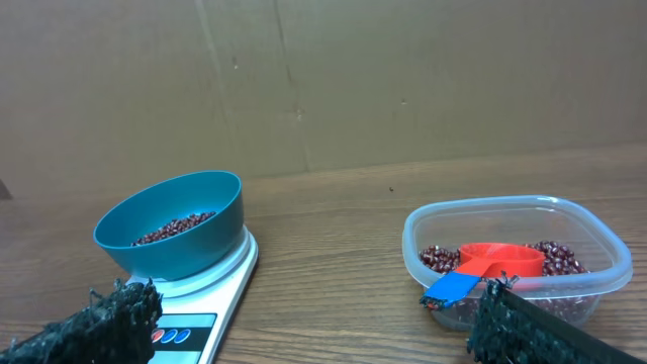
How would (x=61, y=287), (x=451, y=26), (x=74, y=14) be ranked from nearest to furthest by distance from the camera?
(x=61, y=287) → (x=451, y=26) → (x=74, y=14)

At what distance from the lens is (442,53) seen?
52.1 centimetres

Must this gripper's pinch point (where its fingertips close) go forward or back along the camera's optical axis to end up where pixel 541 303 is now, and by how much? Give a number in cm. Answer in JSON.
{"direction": "forward", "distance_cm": 14.5}

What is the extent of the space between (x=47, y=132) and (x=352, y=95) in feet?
2.26

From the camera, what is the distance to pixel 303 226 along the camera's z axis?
1.563 ft

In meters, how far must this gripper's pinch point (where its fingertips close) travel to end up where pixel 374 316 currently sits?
0.24

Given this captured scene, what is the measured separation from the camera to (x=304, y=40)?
1.806 ft

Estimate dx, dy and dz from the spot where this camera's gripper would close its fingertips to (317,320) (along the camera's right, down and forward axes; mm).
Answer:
(-3, 102, 226)

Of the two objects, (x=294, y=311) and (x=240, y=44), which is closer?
(x=294, y=311)

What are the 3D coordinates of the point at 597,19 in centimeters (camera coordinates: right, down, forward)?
(39.7, -23.0, 46.6)

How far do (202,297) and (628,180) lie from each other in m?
0.56

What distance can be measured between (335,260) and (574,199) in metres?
0.32

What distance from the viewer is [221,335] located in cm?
32.4

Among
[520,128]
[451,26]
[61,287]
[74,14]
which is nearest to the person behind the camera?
[61,287]

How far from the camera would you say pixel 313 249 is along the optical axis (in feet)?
1.39

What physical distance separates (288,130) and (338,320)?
1.289ft

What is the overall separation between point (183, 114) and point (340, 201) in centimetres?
36.7

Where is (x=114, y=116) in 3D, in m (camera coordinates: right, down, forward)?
(-0.431, -0.134, 0.681)

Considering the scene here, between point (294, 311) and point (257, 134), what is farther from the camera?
point (257, 134)

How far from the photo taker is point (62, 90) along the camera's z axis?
26.58 inches

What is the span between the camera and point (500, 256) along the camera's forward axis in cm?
28.6

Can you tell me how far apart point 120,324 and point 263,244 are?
0.38 m

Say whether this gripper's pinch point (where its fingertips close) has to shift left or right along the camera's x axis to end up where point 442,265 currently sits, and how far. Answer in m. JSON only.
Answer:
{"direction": "right", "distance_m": 0.116}

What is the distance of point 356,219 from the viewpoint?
1.536 ft

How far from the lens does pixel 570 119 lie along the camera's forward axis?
1.733ft

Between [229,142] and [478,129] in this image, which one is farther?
[229,142]

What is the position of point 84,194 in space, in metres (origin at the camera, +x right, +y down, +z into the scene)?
(-0.563, 0.033, 0.773)
